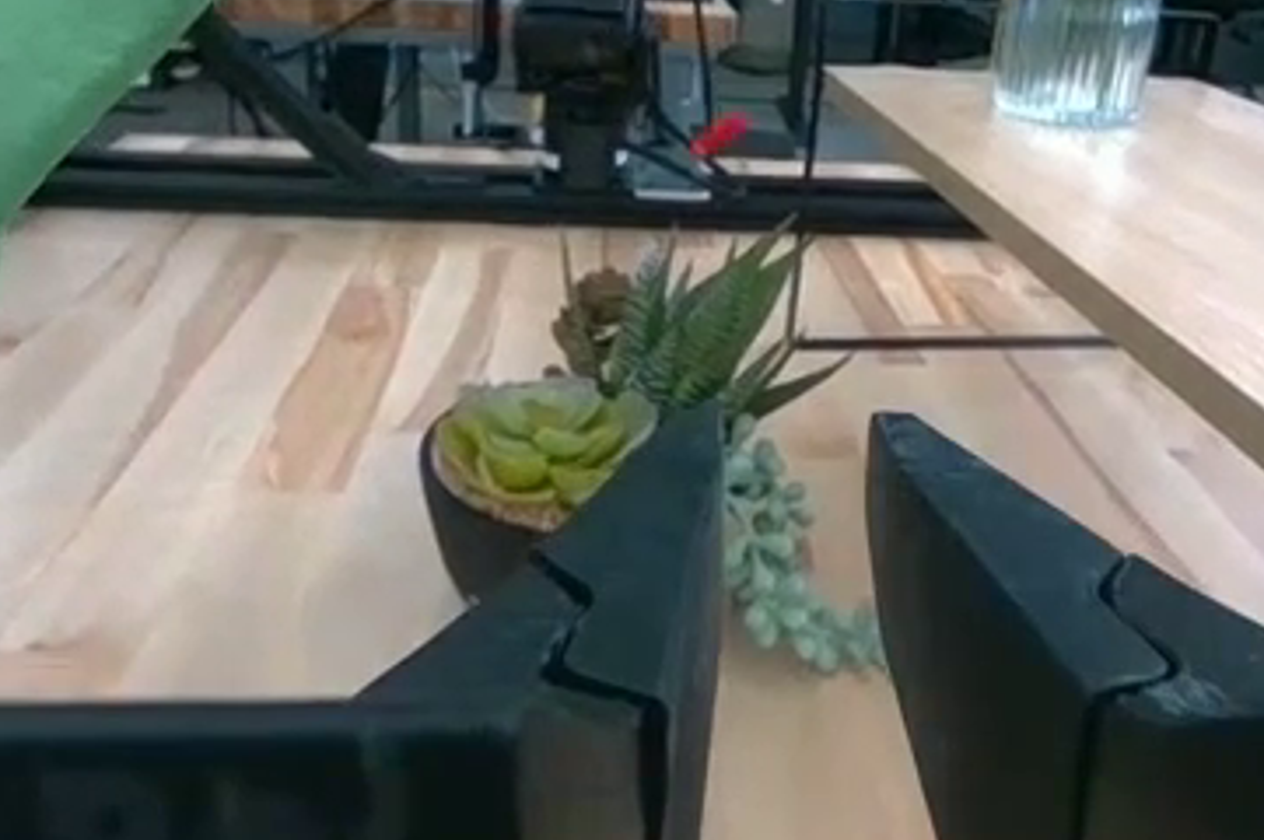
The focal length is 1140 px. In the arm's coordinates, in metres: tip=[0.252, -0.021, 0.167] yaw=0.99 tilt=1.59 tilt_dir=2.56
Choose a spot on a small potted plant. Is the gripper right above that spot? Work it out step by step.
Small potted plant: at (660, 327)
Where the gripper would land: below the image
Error right in the image ≈ -0.025 m
Error up in the image ≈ 0.242 m
Image right, in the arm's axes = (cos(yaw), sin(yaw)) = (cos(0.99), sin(0.99)) = (0.549, 0.836)
Image up, in the arm's axes = (-sin(yaw), cos(yaw)) = (-0.836, 0.549)
Move = error right × image right + error up × image up = -0.025 × (0.549, 0.836) + 0.242 × (-0.836, 0.549) = (-0.216, 0.112) m
Goal = tip + move = (0.252, -0.021) + (-0.216, 0.112) = (0.036, 0.091) m
Length of the move = √((-0.216)² + 0.112²) = 0.243 m
Lined up (within 0.02 m)? 0.243 ≥ 0.02, so no
